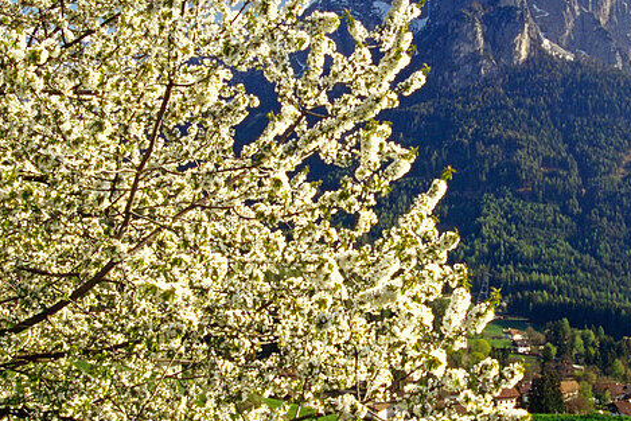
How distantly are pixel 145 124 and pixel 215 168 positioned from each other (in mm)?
796

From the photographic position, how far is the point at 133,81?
5.98 m

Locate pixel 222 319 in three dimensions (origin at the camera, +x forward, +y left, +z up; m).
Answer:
(6.42, 0.78, -0.97)

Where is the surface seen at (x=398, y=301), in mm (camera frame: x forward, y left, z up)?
(6101, -791, -819)

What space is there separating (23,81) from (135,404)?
3637 mm

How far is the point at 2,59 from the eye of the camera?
18.3ft

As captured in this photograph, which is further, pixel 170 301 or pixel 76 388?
pixel 76 388

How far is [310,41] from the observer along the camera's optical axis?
23.7ft

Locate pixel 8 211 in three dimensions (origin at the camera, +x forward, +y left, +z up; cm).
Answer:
(588, 235, 1)

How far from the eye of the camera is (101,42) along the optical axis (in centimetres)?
623

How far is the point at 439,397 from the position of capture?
267 inches

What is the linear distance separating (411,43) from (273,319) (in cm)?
345

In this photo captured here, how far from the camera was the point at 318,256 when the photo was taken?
20.7 feet

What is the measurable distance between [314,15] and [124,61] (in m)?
2.56

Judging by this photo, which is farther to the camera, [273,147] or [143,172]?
[273,147]

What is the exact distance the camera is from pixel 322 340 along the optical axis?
6.23m

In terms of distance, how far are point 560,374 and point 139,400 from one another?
75.9 m

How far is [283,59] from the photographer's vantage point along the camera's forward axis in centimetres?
704

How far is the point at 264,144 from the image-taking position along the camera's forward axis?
23.5ft

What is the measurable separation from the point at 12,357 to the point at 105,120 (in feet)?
7.60
